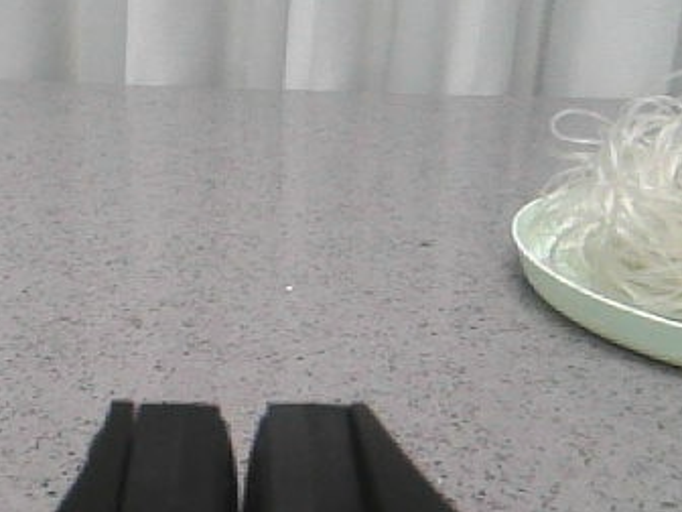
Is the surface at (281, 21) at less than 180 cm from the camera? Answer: Yes
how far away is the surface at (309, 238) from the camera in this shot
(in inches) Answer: 18.7 in
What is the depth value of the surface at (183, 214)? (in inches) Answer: 19.5 in
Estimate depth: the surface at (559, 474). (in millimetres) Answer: 303 mm
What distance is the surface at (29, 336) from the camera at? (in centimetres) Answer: 35.9 cm
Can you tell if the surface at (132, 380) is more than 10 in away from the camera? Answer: Yes
